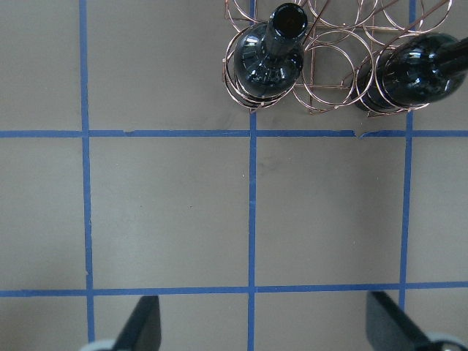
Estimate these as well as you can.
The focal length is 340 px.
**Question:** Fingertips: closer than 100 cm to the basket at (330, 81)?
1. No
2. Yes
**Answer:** 2. Yes

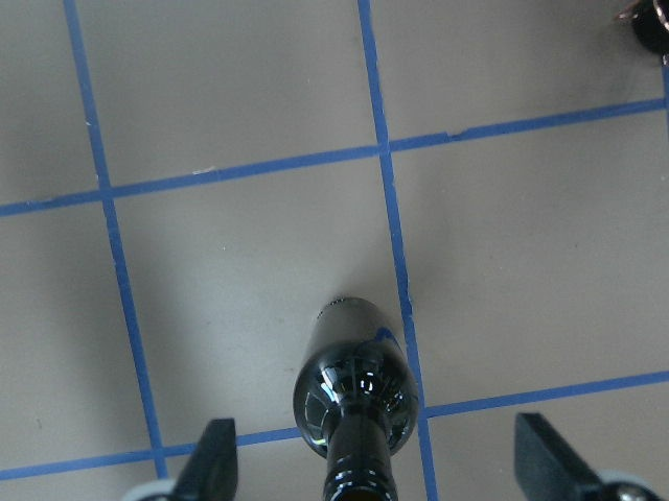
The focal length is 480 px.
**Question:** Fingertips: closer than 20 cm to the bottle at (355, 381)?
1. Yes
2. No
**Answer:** 1. Yes

